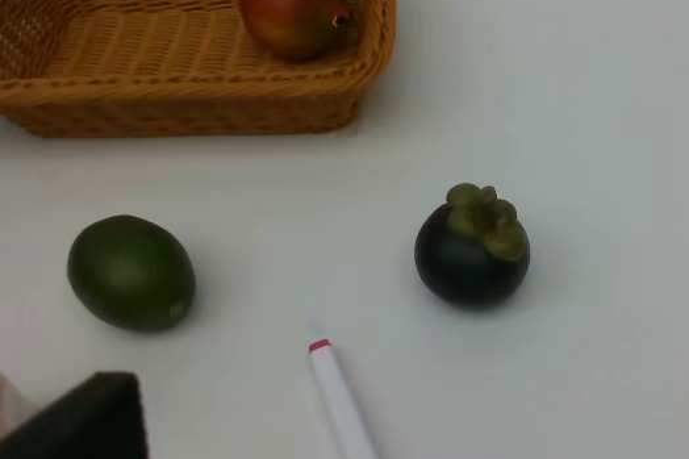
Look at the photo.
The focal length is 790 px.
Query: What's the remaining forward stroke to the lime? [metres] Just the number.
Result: 0.264
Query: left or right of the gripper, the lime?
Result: left
